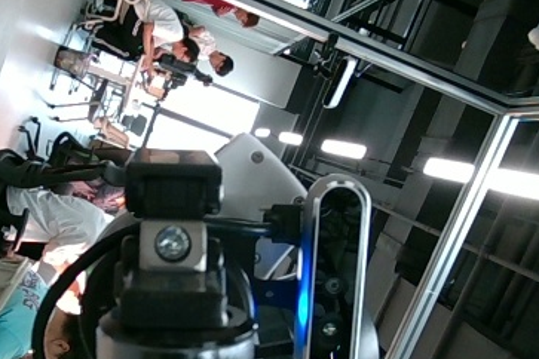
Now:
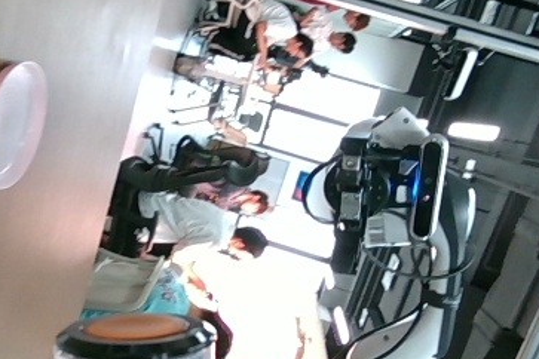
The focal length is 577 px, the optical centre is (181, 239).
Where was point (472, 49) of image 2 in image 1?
[351, 59]
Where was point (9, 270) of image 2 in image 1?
out of view
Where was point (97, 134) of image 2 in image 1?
out of view
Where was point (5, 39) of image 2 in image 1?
out of view
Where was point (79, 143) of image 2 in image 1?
out of view
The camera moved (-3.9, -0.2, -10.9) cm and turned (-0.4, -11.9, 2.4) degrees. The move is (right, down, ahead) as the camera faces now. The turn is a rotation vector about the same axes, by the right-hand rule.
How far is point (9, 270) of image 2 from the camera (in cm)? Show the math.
Same point in image 1: out of view, so can't triangulate
Estimated depth ≈ 99.1 cm
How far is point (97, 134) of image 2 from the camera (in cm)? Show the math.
Same point in image 1: out of view, so can't triangulate
Estimated depth ≈ 122.2 cm
